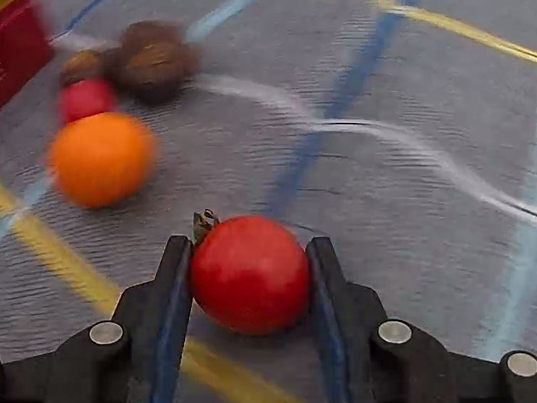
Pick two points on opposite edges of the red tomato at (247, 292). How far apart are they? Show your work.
Physical size ≈ 3.1 cm
Edge pixels: (243, 335), (255, 215)
Size in the image = √((255 − 243)² + (335 − 215)²) = 121 px
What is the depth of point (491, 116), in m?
0.180
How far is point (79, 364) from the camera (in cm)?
6.6
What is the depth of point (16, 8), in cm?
22.9
